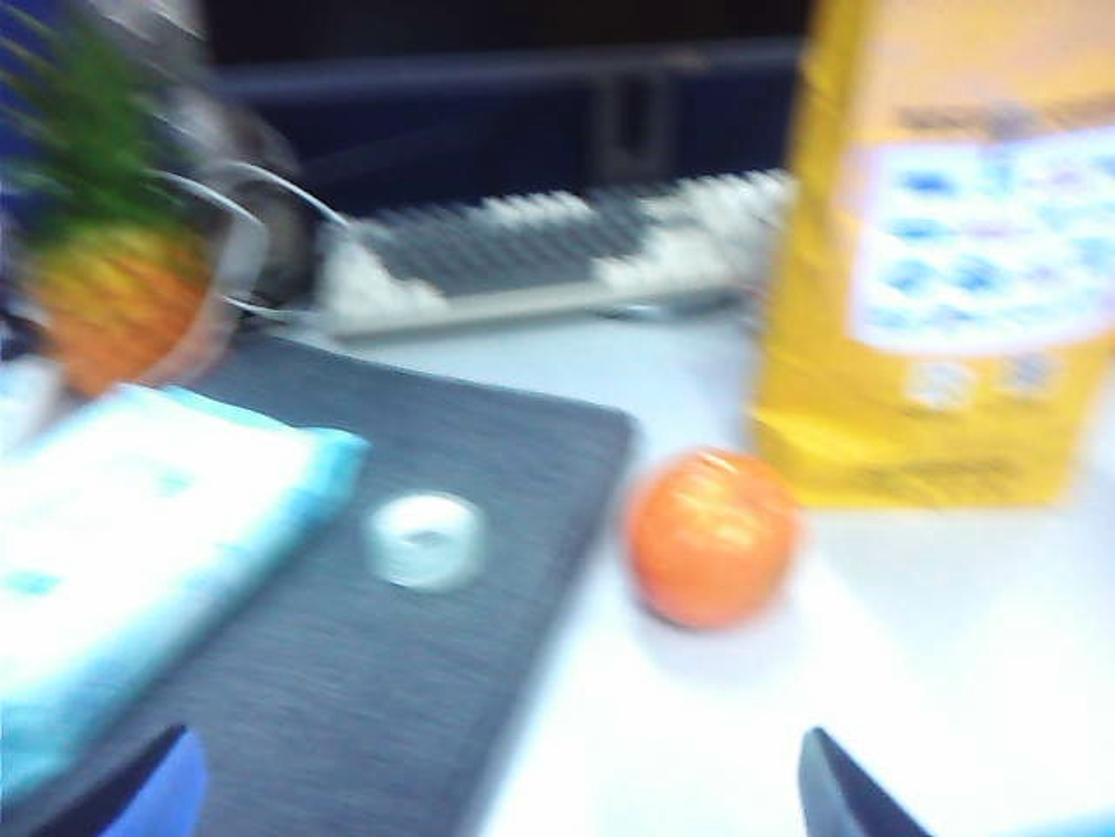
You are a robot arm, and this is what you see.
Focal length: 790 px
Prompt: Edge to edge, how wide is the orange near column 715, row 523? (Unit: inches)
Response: Approximately 2.9 in.

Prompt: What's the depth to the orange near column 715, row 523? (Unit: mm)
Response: About 315 mm from the camera.

